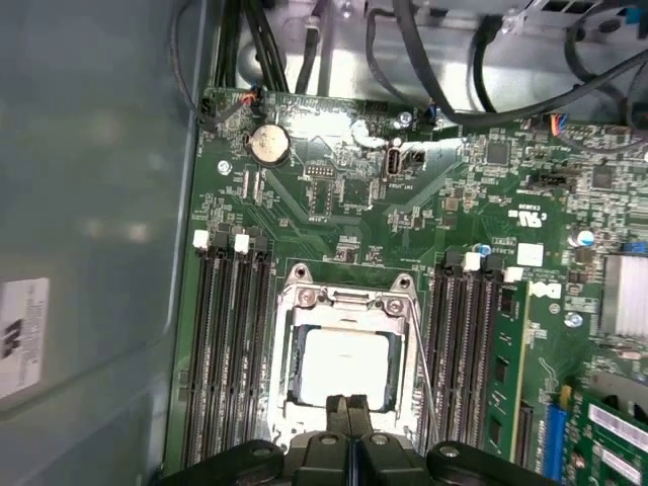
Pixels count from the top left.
[request] closer to camera: pixel (94,45) or pixel (307,458)? Tell me briefly.
[reply] Pixel (307,458) sits closer.
[request] Using depth, how far is pixel (218,249) from pixel (205,306) (centimeters)? Round it. Tell me briefly.
[reply] Somewhere around 3 centimetres.
[request] Calculate the distance from pixel (275,381) to pixel (193,24). Report lengths in centimeters. Round it. Tell me briefly.
[reply] My estimate is 19 centimetres.
[request] Please estimate how far pixel (222,183) lies from pixel (307,458). Report lengths in centimeters. Round it. Tell me briefly.
[reply] I get 16 centimetres.
[request] At what distance from the camera does pixel (193,24) appear (centimeters)? Round it. Tell me briefly.
[reply] Roughly 20 centimetres.
[request] What's the z-distance of pixel (218,249) from the camera (centimeters)? Round it. Tell me briefly.
[reply] Roughly 20 centimetres.
